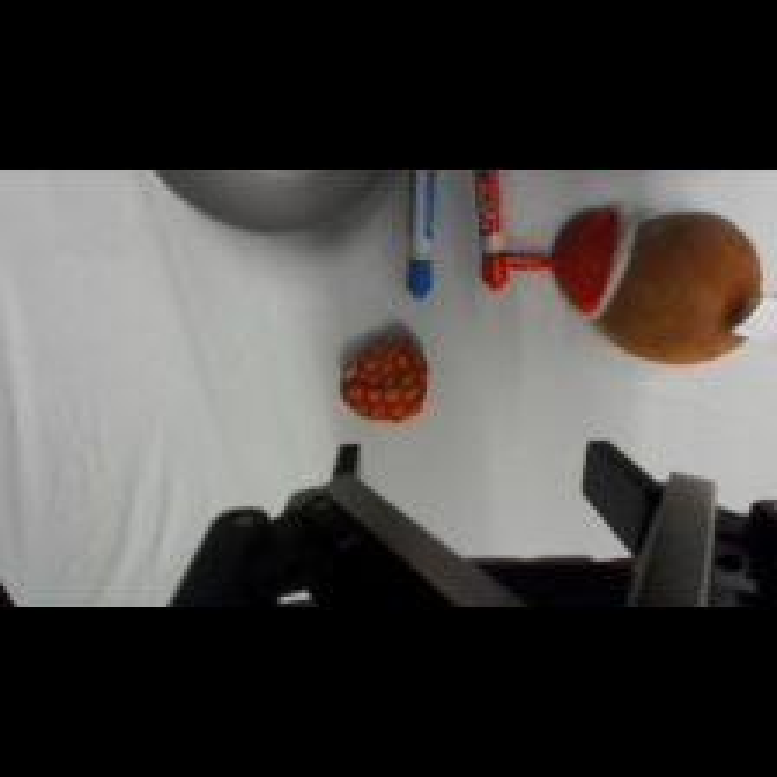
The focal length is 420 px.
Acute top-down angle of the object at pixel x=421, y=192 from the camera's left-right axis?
Around 89 degrees.

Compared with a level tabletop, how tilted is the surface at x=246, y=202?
Around 66 degrees.

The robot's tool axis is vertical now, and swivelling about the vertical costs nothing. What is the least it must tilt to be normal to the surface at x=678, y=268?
Around 28 degrees.

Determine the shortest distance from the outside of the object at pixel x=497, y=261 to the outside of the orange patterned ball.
Around 0.07 meters.

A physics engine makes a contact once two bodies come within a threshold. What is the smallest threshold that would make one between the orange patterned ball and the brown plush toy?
Around 0.11 meters.

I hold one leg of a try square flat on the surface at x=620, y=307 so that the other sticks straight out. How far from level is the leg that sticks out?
Around 43 degrees.

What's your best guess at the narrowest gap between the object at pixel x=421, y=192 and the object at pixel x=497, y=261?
Around 0.03 meters.

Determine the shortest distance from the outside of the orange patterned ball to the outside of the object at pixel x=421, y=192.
Around 0.03 meters.

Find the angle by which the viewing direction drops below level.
Around 70 degrees.

